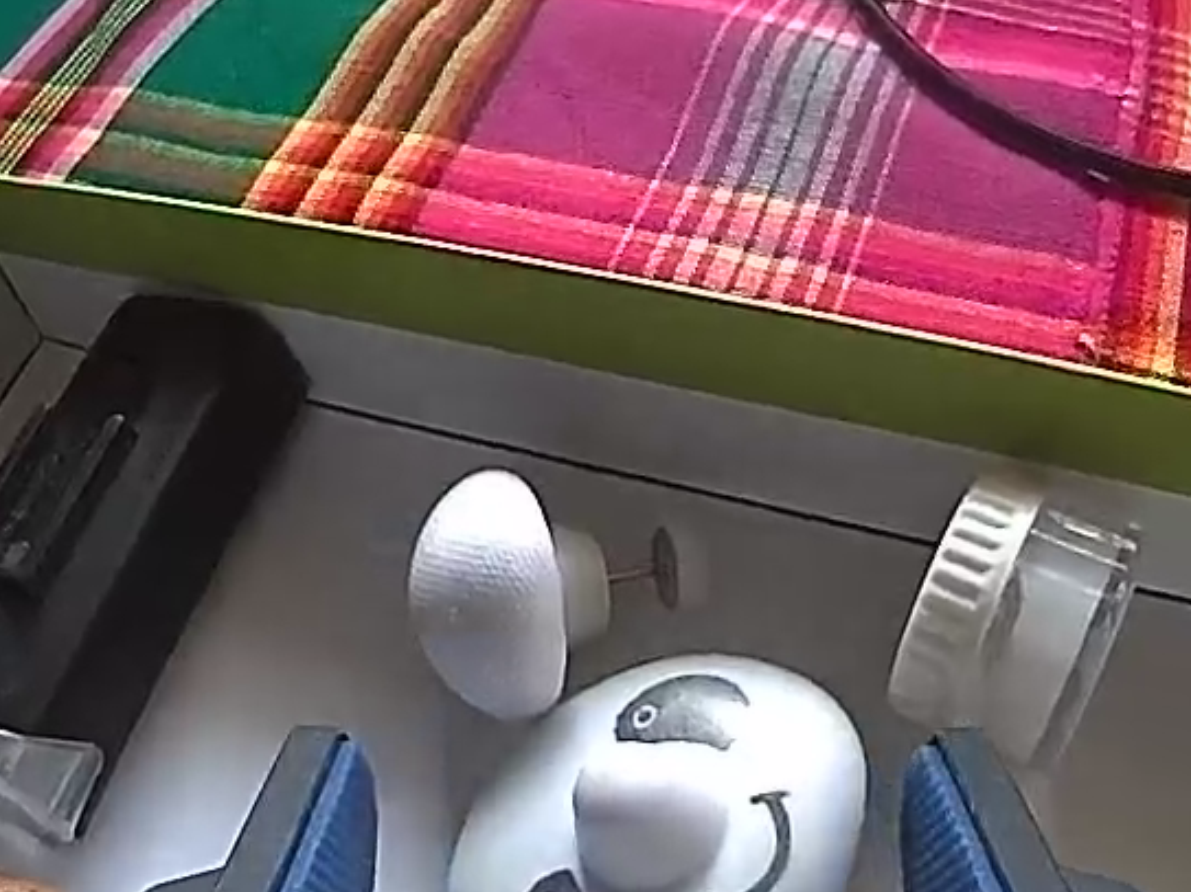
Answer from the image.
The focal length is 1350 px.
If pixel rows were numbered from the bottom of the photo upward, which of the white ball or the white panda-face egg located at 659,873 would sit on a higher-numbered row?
The white ball

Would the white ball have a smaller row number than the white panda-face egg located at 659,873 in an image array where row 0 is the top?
Yes

